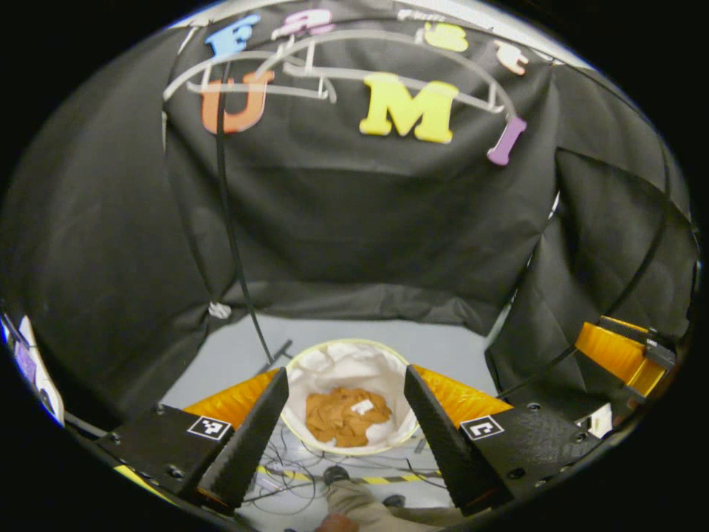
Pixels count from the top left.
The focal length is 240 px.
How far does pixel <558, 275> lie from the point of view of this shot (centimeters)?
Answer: 65.7cm
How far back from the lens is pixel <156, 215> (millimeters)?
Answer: 684mm
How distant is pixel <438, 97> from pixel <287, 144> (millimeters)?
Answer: 521mm
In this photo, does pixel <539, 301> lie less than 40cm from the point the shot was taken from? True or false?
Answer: false
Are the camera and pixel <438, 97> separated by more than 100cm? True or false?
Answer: false
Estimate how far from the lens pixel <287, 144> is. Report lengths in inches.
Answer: 25.6in
